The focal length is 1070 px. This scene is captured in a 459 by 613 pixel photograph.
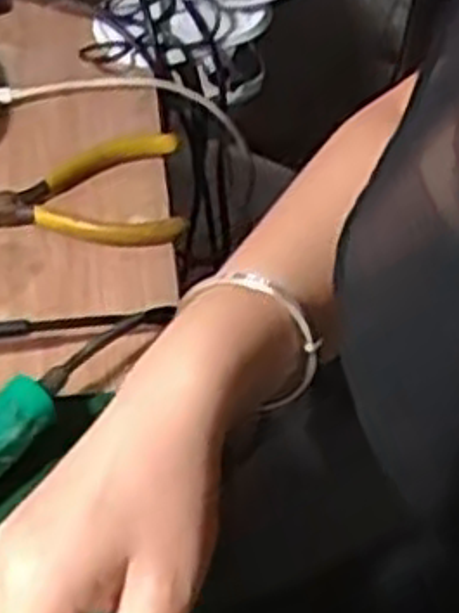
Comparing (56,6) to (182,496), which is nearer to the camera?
(182,496)

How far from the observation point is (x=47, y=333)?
0.50 m

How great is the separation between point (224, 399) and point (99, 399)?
0.493 ft

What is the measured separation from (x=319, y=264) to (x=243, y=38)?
12.53 inches

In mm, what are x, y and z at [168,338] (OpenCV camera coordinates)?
(-21, 11, 378)

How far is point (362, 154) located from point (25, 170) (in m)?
0.22

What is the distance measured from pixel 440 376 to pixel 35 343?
235mm

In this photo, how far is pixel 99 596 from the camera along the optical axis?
0.32 meters

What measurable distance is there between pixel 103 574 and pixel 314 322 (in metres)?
0.13

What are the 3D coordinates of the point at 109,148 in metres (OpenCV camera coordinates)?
(-0.068, -0.090, 0.605)

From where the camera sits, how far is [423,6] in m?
1.16

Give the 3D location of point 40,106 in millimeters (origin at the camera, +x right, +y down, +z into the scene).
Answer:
(-113, -120, 636)

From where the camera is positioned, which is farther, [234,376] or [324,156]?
[324,156]

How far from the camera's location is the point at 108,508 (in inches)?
12.61

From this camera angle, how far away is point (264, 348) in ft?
1.23

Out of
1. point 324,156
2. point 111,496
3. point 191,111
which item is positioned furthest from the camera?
point 191,111

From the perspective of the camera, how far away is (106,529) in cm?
31.9

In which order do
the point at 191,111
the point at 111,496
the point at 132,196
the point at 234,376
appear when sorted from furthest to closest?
the point at 191,111 > the point at 132,196 > the point at 234,376 > the point at 111,496

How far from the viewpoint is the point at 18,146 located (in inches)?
24.11

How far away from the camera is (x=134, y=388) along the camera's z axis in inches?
14.15

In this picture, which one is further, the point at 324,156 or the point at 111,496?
the point at 324,156

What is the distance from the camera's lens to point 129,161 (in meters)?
0.60

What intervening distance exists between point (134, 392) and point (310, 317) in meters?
0.08
